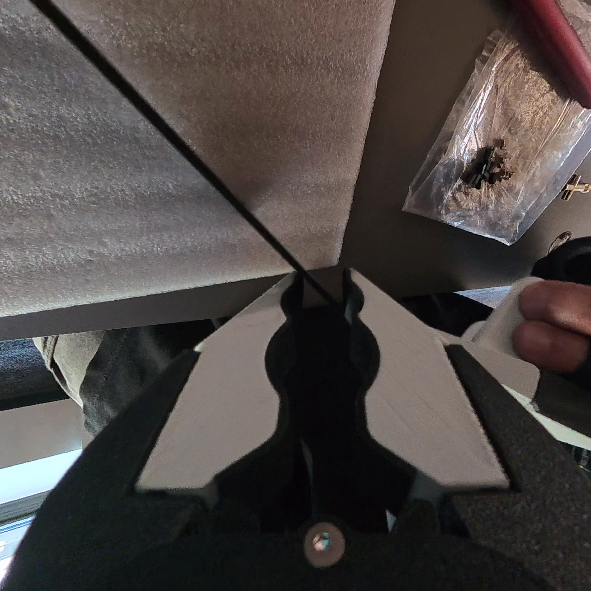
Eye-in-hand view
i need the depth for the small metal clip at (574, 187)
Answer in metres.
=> About 0.361 m.
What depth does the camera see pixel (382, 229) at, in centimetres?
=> Estimated at 29.8 cm.
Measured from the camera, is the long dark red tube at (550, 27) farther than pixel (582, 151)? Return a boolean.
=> False
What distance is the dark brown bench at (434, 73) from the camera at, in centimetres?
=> Its depth is about 23.3 cm.
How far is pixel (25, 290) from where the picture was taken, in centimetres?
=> The camera is 21.6 cm from pixel (25, 290).
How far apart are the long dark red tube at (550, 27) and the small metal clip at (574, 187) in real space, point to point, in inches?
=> Estimated: 7.8 in.
